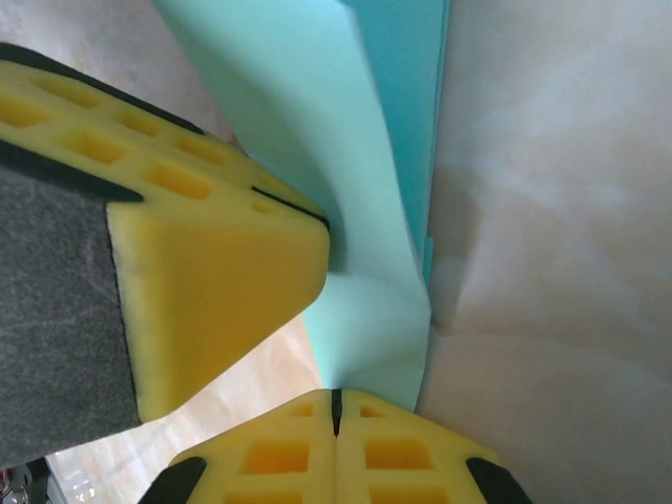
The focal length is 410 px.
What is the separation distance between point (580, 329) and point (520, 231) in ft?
0.057

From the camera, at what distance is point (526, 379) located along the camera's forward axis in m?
0.069

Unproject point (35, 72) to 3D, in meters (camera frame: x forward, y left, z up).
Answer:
(0.073, 0.054, 0.033)

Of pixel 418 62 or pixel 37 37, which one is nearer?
pixel 418 62

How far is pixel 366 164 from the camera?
0.074 meters

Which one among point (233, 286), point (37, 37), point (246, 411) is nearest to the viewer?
point (233, 286)

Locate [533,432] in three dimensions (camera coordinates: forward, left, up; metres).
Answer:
(0.069, -0.034, -0.030)

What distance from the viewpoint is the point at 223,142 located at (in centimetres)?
9.1

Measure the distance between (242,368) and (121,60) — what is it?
11.0 cm

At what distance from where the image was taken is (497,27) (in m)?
0.064

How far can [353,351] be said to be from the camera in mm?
89

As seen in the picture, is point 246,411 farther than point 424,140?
Yes

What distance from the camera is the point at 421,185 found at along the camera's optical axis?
73 mm

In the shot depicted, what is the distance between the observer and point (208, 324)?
6.0 centimetres

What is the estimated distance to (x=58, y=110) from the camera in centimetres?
6.2

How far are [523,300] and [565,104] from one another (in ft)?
0.100

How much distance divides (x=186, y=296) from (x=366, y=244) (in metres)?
0.036

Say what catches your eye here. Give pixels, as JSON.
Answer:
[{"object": "paper", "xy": [315, 126]}]
